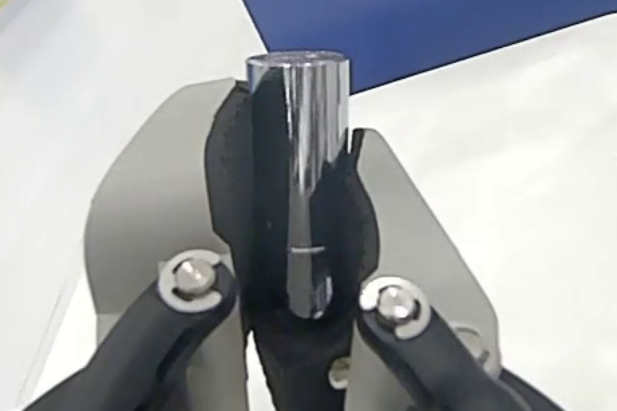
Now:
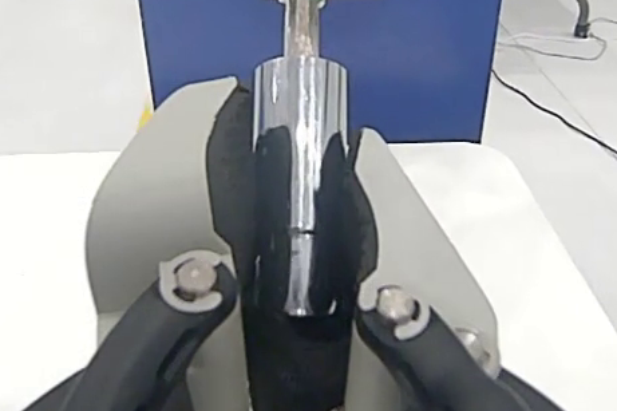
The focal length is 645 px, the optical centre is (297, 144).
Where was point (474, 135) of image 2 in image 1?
out of view
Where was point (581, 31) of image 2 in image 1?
out of view
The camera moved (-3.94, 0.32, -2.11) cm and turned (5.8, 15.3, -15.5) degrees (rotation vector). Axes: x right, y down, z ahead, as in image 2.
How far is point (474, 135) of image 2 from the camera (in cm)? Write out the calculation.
In image 1: out of view, so can't triangulate
Depth ≈ 78.5 cm
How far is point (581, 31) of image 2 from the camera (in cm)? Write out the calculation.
In image 1: out of view, so can't triangulate
Depth ≈ 258.6 cm
